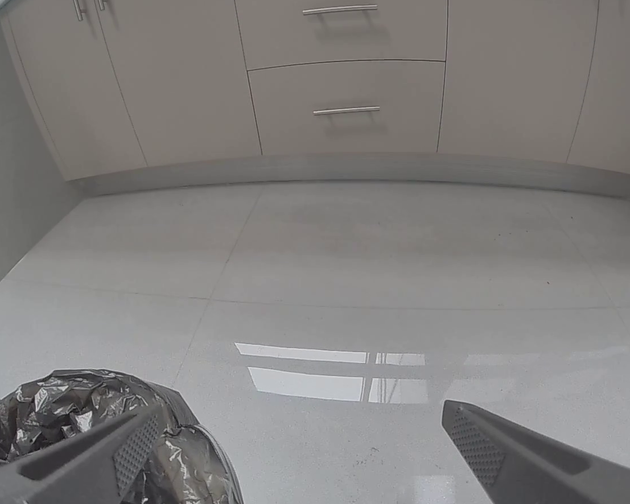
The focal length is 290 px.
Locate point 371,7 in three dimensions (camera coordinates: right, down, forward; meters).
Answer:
(0.123, -0.499, 0.498)

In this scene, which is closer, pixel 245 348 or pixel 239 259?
pixel 245 348

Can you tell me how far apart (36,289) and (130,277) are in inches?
12.74

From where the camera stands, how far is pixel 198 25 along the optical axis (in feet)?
1.798

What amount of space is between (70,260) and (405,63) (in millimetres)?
988

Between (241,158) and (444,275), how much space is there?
2.048ft

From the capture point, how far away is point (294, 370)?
0.415 meters

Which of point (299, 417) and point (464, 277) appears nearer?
point (299, 417)

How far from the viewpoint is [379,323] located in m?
0.469

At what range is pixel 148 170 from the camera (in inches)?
34.41

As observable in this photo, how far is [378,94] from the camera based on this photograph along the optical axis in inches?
24.66

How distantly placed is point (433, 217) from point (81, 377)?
71.2cm

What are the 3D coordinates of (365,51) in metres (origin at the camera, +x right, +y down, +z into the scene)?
(0.113, -0.435, 0.567)

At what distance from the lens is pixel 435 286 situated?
1.705 feet

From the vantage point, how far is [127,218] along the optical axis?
2.643ft

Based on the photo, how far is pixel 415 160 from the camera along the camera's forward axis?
76.7cm

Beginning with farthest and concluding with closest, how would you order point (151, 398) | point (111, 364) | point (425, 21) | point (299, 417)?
point (425, 21), point (111, 364), point (299, 417), point (151, 398)

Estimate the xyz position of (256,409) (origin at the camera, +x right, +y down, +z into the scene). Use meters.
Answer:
(-0.079, 0.218, 0.370)

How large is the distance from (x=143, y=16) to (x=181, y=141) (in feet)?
1.137

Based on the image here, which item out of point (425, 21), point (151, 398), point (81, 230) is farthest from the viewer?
point (81, 230)

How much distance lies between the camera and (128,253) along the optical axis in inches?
26.27

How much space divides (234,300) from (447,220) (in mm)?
511

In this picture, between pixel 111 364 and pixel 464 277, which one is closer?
pixel 111 364
